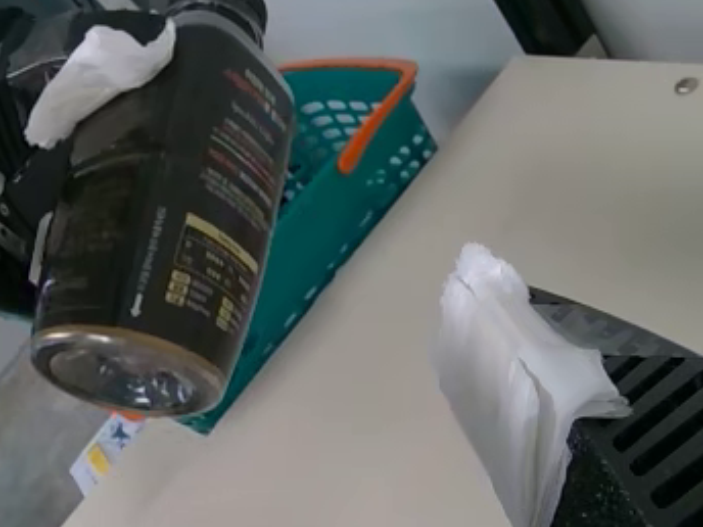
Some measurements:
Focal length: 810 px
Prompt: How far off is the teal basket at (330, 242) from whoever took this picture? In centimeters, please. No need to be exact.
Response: 65

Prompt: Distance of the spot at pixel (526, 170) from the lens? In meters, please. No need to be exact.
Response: 0.59

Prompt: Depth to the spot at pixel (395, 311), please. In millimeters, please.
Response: 586

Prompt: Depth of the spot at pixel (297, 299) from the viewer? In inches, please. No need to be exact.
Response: 25

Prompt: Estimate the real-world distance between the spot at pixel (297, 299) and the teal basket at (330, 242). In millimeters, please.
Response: 53

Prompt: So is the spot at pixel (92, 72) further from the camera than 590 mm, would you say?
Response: No.

